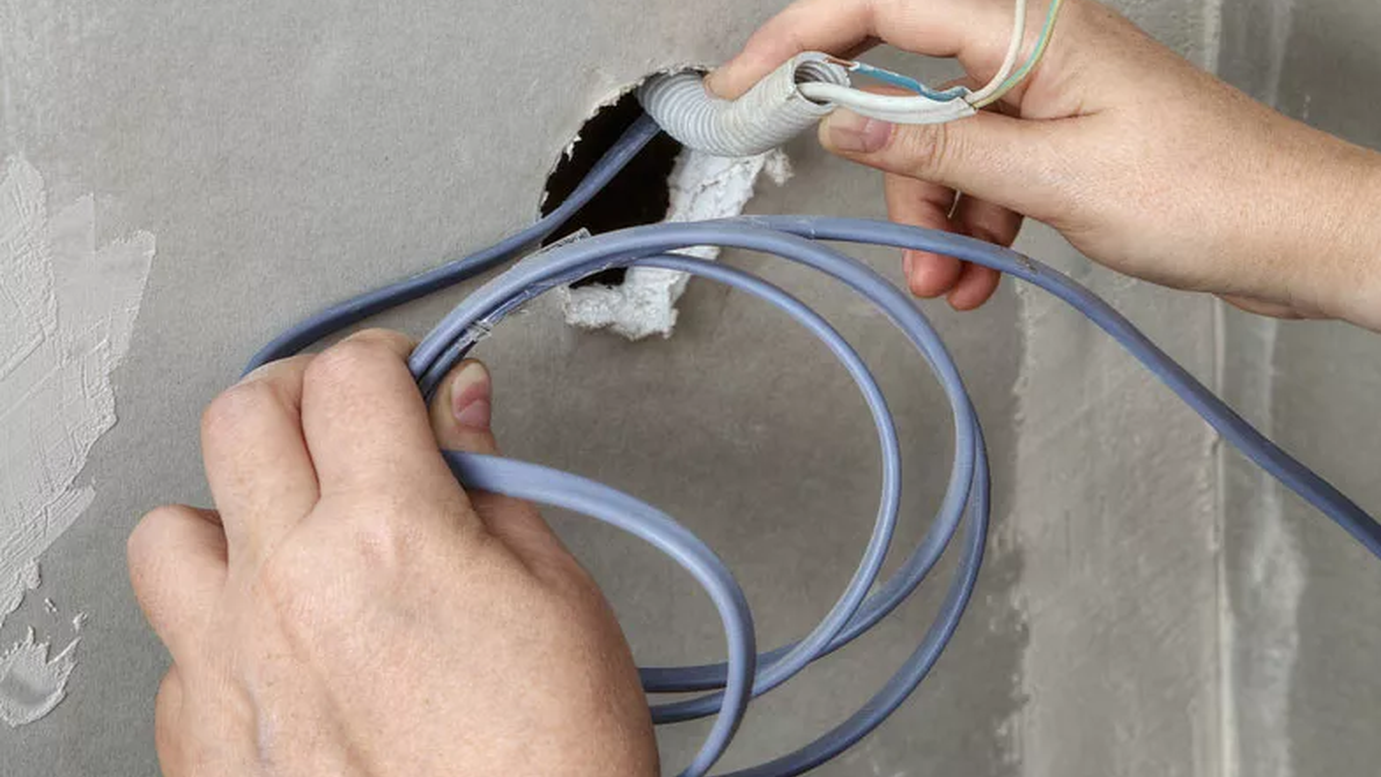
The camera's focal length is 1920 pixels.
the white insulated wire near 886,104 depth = 50.4 cm.
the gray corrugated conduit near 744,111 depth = 55.2 cm.
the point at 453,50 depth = 56.6 cm.
